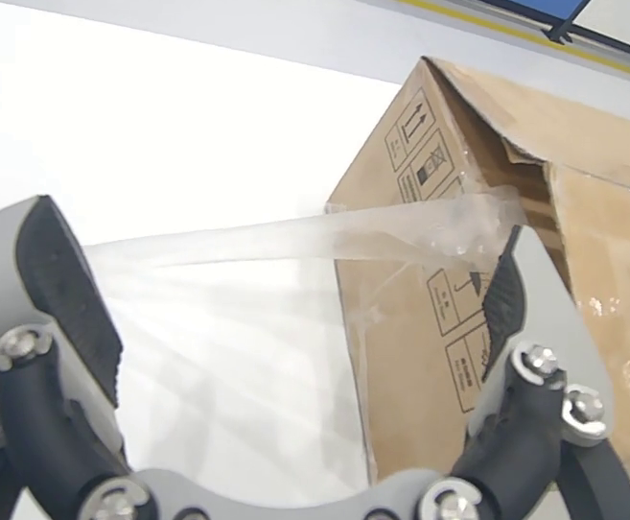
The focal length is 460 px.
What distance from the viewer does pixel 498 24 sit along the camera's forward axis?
2589 mm

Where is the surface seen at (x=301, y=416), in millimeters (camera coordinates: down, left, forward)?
(100, 9, 305)

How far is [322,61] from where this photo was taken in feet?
5.689

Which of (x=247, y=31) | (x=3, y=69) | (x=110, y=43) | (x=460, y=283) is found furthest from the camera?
(x=247, y=31)

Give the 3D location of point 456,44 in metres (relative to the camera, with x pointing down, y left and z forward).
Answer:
(-1.085, -0.719, 2.244)

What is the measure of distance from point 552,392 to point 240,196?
0.322 metres

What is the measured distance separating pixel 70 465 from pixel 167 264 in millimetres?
263

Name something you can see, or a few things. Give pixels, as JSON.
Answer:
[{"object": "peeled tape strip", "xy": [257, 235]}]

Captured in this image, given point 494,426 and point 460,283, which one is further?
point 460,283

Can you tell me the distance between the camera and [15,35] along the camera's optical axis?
37.2cm

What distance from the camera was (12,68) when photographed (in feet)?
1.158

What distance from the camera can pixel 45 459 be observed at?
6.9 centimetres

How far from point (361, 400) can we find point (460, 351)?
10.8 cm

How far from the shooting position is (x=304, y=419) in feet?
1.002

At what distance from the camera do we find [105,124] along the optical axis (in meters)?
0.363

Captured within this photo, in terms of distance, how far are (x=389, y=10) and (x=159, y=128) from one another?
2.181 metres

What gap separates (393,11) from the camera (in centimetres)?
218.3

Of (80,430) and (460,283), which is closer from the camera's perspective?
(80,430)
